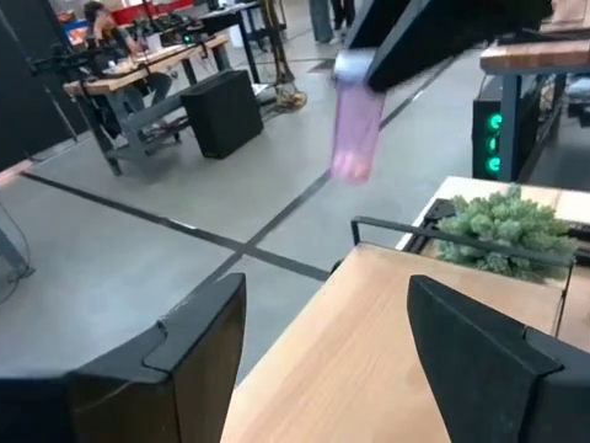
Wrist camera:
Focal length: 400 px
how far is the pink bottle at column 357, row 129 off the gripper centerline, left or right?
right 0.6 in
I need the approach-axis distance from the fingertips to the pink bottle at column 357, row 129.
3.3 in
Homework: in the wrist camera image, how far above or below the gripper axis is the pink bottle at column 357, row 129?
up 1.4 in
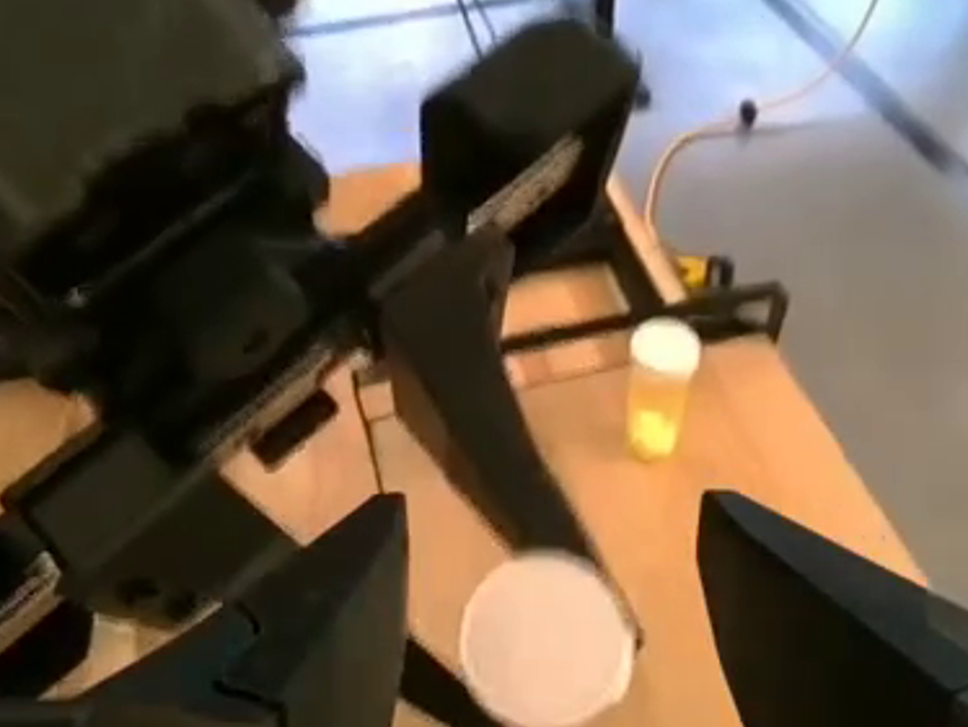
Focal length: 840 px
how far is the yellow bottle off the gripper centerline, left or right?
right 2.2 in
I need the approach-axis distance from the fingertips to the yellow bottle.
8.5 in
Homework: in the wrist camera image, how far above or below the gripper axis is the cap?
down 1.0 in
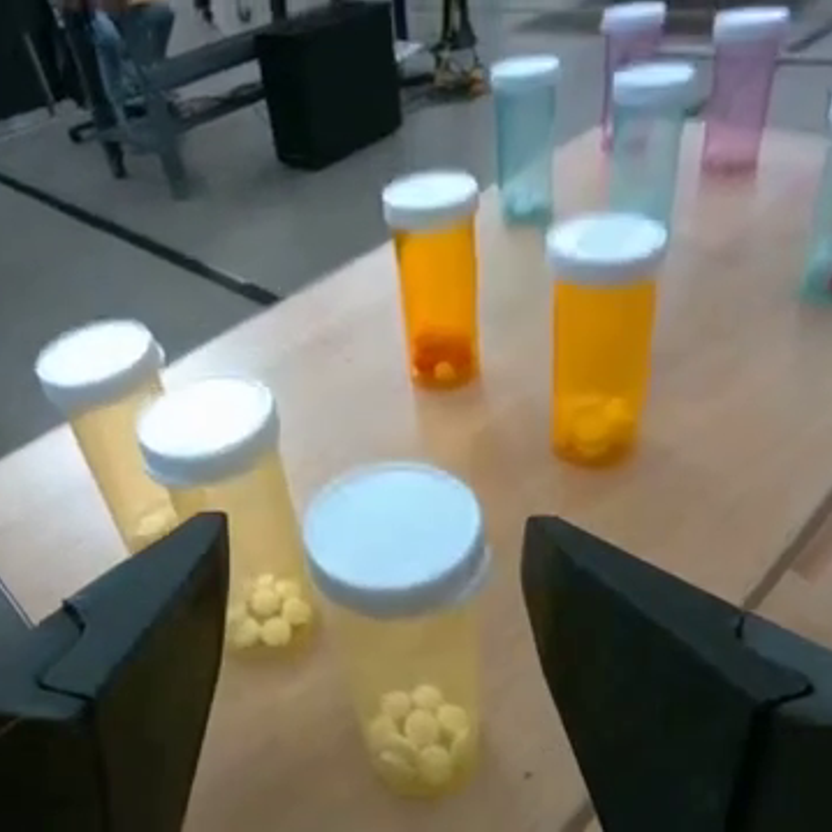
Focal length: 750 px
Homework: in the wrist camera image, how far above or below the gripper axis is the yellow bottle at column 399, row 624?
down 0.5 in
